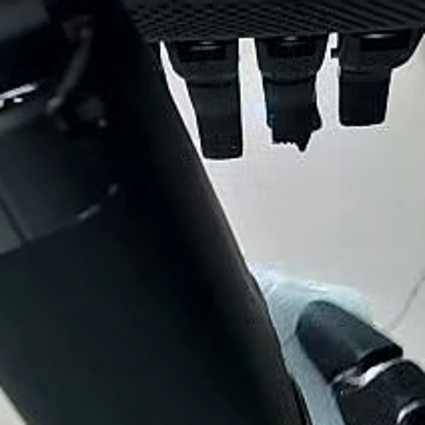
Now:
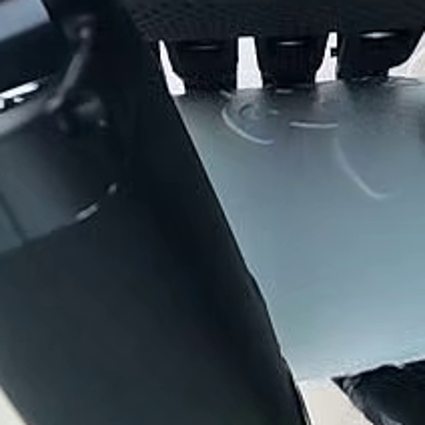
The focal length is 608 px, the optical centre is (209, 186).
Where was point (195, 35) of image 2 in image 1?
on the gripper
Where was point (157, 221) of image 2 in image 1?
on the gripper
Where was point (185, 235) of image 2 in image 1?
on the gripper
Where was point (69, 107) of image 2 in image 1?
on the gripper
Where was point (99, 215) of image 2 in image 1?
on the gripper
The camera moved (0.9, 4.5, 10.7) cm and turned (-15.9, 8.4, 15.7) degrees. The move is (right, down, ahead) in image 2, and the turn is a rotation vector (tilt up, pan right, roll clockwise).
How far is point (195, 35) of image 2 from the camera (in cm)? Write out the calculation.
Match in image 1: it moves with the camera, so can't triangulate
Depth ≈ 9.4 cm
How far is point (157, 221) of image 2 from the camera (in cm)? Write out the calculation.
Match in image 1: it moves with the camera, so can't triangulate
Depth ≈ 6.8 cm
